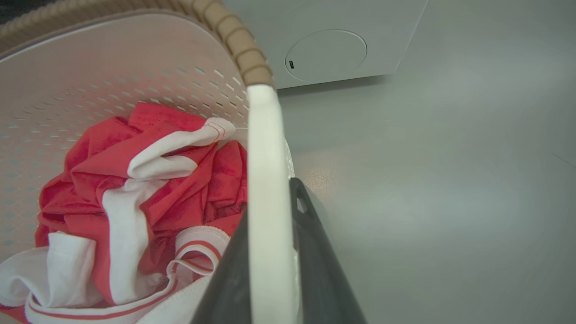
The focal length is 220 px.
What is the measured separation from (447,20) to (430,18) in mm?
23

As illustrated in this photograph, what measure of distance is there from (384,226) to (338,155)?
9.8cm

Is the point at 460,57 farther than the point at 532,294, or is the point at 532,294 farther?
the point at 460,57

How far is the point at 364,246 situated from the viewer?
25.4 centimetres

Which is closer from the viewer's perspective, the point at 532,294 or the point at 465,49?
the point at 532,294

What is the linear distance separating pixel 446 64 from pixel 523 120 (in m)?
0.120

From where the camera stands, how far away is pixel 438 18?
31.6cm

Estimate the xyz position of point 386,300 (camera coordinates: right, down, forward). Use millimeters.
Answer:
(113, 140, 252)

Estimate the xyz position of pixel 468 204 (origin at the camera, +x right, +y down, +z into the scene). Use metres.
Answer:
(0.203, 0.029, 0.246)

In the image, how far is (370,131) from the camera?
26.3 cm

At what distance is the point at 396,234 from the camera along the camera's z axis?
25.3cm

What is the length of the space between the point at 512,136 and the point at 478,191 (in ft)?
0.312

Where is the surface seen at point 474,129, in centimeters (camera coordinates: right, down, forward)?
(23.9, -6.4, 28.0)

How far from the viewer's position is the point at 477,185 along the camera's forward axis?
0.824 ft

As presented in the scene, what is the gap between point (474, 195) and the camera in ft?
0.816

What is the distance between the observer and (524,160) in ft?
0.852

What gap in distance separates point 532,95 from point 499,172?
0.116 metres

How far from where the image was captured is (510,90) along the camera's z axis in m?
0.278

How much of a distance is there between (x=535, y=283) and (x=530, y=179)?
11.8cm

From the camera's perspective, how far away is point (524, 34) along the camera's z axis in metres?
0.281
